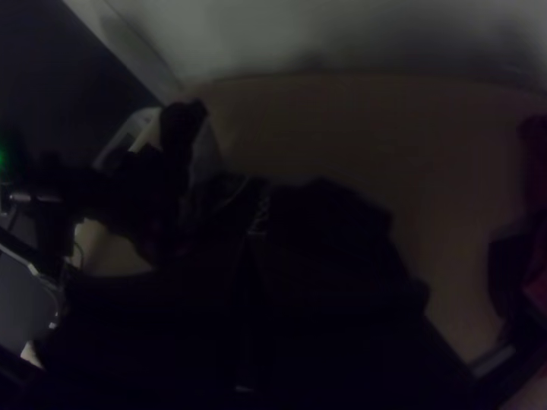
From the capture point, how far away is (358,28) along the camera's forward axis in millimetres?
419

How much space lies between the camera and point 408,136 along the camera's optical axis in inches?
11.69

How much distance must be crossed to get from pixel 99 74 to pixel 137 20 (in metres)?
0.55

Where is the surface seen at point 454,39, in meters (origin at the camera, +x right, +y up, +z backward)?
(0.338, 0.278, -0.311)

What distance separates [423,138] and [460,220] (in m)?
0.12

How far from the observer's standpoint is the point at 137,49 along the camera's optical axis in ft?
3.12

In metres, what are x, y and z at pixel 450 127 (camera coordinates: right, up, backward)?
(0.229, 0.090, -0.267)

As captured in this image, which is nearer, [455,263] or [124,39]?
[455,263]

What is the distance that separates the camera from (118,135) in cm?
101.6

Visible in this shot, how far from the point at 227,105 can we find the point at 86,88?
3.602ft

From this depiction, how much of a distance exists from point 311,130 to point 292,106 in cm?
8.6

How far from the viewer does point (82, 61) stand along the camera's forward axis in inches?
38.05

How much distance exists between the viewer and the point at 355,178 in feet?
1.02

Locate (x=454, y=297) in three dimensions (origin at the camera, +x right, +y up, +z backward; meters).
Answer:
(0.169, -0.091, -0.189)

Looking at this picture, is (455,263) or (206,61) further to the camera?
(206,61)

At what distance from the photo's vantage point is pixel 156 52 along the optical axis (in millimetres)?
893

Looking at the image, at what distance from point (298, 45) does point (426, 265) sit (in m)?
0.56

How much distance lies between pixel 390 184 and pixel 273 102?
299 mm

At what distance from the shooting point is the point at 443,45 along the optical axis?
340 millimetres

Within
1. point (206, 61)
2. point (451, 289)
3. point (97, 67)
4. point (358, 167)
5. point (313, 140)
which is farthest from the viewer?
point (97, 67)

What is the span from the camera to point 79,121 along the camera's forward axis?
1.08m

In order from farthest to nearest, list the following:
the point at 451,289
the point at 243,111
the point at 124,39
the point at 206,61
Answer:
the point at 124,39 > the point at 206,61 > the point at 243,111 > the point at 451,289

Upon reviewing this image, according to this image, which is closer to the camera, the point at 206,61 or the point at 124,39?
the point at 206,61
